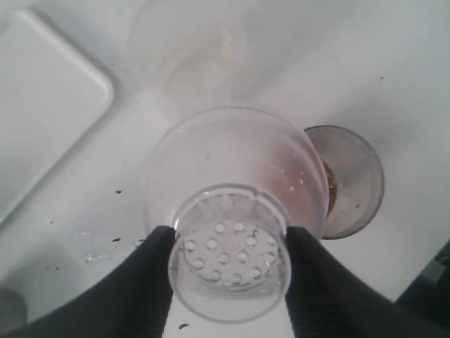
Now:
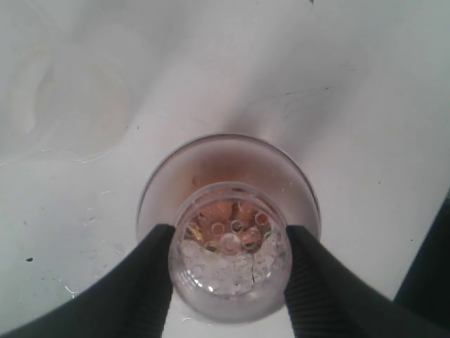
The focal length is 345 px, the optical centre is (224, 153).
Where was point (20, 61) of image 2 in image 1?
[173, 79]
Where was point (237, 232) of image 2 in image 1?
moved
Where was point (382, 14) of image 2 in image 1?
[412, 126]
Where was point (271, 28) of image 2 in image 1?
[339, 111]
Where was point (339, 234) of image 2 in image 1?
[350, 262]
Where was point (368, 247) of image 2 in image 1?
[368, 279]
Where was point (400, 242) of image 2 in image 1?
[392, 282]
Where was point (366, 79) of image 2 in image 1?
[393, 163]
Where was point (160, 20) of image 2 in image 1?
[271, 84]
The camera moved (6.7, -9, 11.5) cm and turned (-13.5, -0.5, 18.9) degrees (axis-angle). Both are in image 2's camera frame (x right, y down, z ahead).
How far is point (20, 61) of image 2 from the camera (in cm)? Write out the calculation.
In image 1: (173, 79)
Lens distortion: small
Without the rotation = (173, 79) rotated by (13.5, 0.5, -18.9) degrees = (135, 12)
Shift in x = 135 - 20 = 115 px
Pixels from centre = 135 - 224 = -89 px
Depth = (focal length * move right - pixels from centre * move ahead) / shift = (345 * 6.7 - (-89) * 11.5) / 115 = (2311.5 - (-1023.5)) / 115 = 3335 / 115 = 29.0 cm
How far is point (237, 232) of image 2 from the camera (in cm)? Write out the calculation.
In image 1: it moved, so can't triangulate
Estimated depth ≈ 11.0 cm
